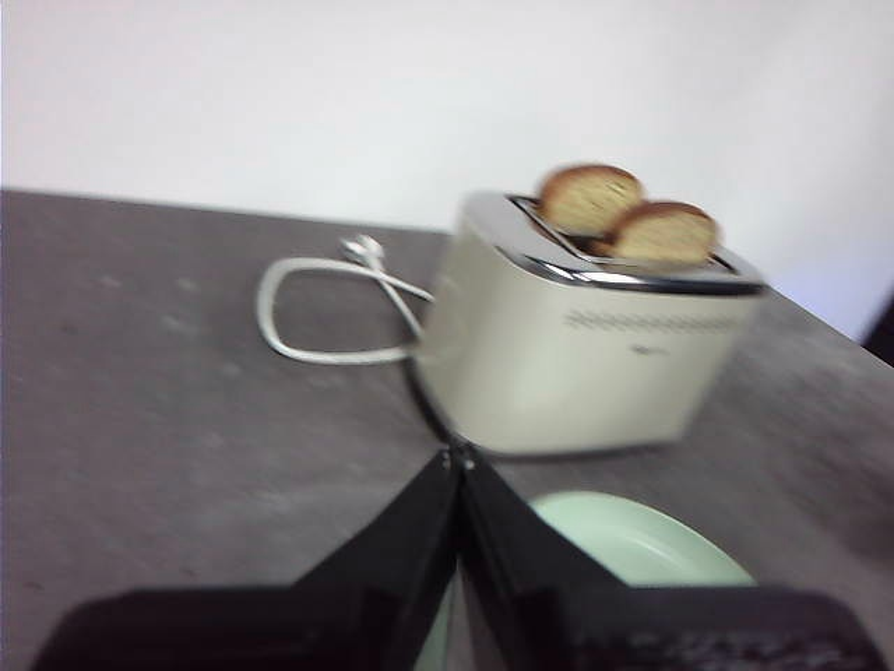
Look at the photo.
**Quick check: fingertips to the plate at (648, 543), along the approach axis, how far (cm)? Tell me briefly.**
26.6cm.

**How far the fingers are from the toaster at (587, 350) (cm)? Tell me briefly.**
My estimate: 33.1cm.

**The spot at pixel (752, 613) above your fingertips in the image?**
No.

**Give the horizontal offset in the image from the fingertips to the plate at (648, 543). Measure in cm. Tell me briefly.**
Should be 13.9cm right.

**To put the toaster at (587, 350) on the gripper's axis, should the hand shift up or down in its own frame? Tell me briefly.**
Move down.

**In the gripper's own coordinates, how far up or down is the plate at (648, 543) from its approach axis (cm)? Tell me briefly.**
Nudge it 23.1cm down.

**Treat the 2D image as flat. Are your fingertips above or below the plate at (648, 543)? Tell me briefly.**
In the 2D image, the fingertips are above the plate at (648, 543).

